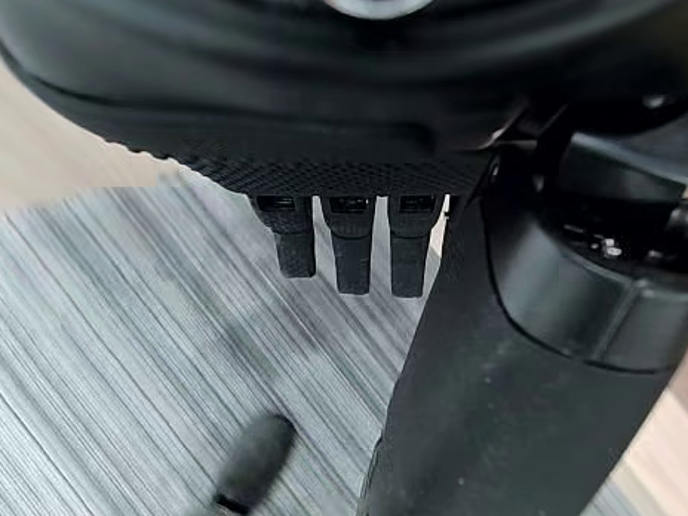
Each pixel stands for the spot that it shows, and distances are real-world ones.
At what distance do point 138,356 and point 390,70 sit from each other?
24.03 inches

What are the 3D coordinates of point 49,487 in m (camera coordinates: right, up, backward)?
(-0.342, -0.269, -0.557)

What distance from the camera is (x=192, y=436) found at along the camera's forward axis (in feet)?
1.862

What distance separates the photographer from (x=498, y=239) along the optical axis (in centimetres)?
5.3

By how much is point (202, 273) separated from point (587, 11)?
59.9 cm

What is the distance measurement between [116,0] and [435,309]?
2.02 inches

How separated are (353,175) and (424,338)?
1.70 inches

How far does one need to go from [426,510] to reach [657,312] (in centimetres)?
4.7

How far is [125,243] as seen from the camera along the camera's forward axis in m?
0.609

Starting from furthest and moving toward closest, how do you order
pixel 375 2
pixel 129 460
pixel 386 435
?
pixel 129 460 → pixel 386 435 → pixel 375 2

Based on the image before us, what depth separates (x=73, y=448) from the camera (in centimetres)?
56.5

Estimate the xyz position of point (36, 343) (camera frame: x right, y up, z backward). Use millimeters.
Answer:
(-369, -105, -587)

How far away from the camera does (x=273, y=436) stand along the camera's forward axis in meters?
0.529

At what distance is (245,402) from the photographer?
0.575m

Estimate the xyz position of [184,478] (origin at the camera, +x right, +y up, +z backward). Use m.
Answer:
(-0.190, -0.266, -0.559)

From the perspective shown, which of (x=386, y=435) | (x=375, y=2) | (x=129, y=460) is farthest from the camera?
(x=129, y=460)

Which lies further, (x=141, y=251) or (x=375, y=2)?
(x=141, y=251)

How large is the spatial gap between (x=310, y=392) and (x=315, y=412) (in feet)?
0.087

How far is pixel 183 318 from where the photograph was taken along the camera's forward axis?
59.3 cm

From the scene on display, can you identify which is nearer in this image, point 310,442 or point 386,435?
point 386,435

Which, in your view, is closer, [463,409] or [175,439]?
[463,409]

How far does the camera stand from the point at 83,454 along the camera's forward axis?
0.564 meters

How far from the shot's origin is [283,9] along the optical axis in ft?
0.150
